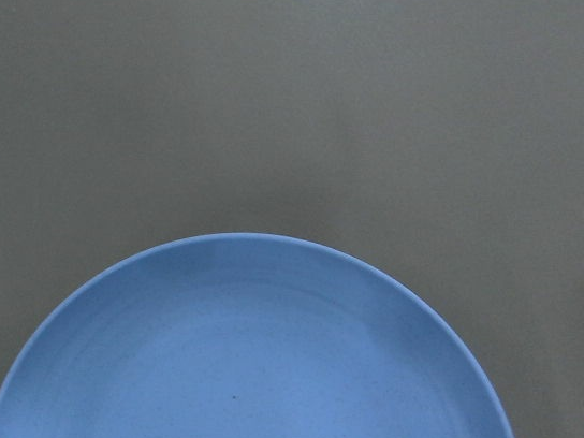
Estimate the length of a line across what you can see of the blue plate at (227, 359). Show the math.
True size ≈ 19.5 cm
Edges: (12, 368), (480, 368)
Size in pixels = 480 − 12 = 468 px
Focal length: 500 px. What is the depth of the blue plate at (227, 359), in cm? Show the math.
Distance from the camera = focal length × true size ÷ size in pixels = 500 × 19.5 ÷ 468 = 20.8 cm
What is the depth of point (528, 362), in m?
0.223
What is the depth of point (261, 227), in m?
0.235
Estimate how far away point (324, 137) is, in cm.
23.4
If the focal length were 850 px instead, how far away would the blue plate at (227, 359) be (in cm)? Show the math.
Distance from the camera = focal length × true size ÷ size in pixels = 850 × 19.5 ÷ 468 = 35.4 cm
